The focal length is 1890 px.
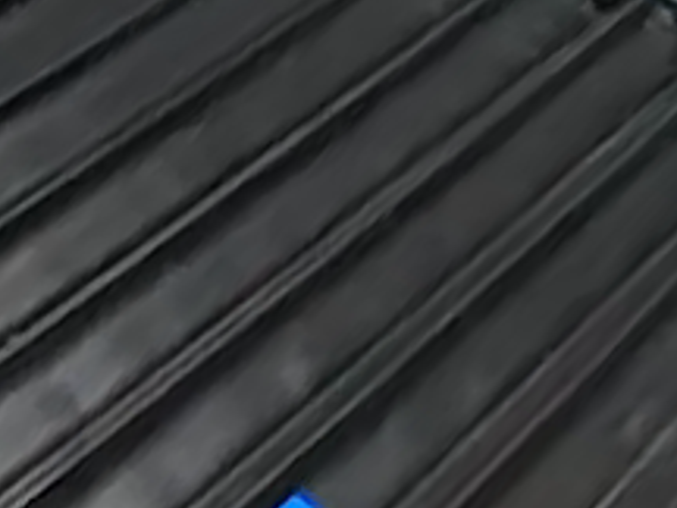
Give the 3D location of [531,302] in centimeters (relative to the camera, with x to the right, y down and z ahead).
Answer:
(6.2, 1.6, 60.8)

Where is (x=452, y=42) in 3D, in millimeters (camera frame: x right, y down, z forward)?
(42, -78, 703)

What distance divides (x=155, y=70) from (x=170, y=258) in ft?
0.335

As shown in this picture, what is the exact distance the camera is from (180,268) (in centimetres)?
59.7

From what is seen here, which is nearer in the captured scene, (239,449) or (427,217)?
(239,449)

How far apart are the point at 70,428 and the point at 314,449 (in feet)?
0.236

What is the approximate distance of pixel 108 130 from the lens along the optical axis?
65.0cm

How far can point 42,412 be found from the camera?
55.4cm

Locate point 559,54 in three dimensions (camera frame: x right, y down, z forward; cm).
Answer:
(8.0, -7.2, 69.1)

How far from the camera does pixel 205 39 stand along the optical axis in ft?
2.266

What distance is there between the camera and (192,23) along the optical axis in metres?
0.694

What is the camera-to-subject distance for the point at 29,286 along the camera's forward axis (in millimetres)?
601

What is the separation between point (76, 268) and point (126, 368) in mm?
55

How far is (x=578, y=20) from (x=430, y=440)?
0.210 metres

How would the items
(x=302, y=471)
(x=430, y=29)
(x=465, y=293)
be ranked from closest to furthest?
(x=302, y=471) → (x=465, y=293) → (x=430, y=29)

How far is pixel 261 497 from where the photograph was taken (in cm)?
54.2

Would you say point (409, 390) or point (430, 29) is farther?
point (430, 29)

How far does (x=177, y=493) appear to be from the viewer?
0.541 meters

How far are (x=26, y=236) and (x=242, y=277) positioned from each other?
75 mm

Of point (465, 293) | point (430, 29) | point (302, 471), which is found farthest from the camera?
point (430, 29)

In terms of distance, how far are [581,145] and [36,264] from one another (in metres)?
0.193

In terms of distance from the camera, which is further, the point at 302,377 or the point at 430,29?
the point at 430,29

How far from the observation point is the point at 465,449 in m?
0.561
